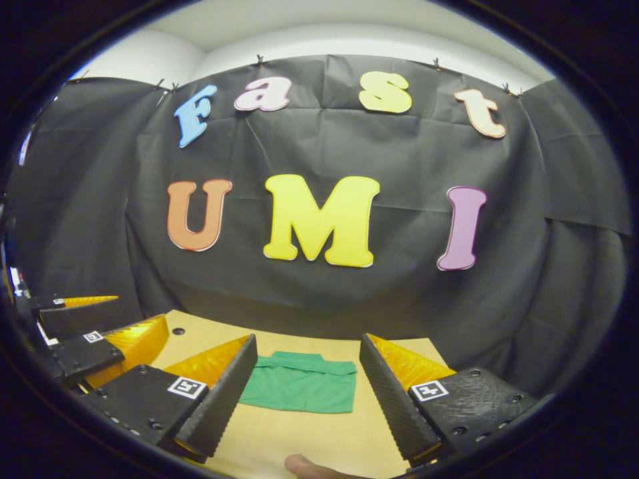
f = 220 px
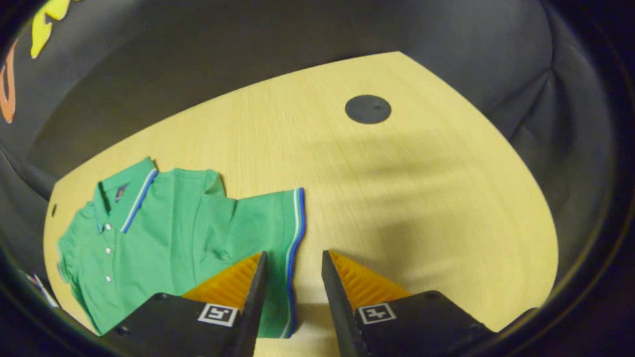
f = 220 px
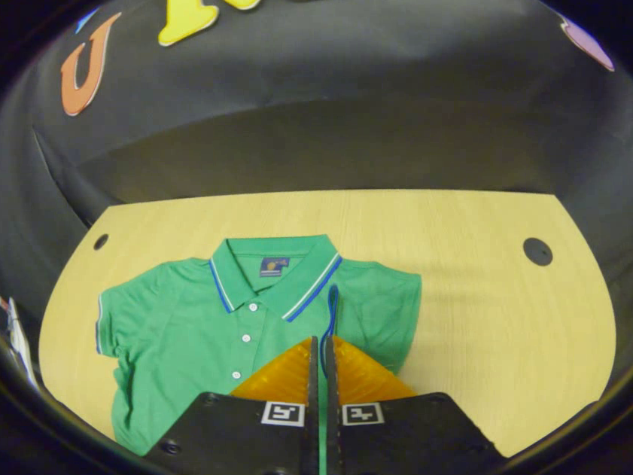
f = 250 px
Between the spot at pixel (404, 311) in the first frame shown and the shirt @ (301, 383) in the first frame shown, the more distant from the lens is the spot at pixel (404, 311) in the first frame shown.
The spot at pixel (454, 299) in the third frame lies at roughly 0.228 m from the camera.
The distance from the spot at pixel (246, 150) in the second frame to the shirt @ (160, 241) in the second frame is 0.156 m.
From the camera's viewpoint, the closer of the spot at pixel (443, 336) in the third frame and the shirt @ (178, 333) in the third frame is the spot at pixel (443, 336) in the third frame.
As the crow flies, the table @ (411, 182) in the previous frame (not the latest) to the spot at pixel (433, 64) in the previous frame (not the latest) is 0.318 m.
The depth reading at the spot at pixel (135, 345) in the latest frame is 0.221 m.
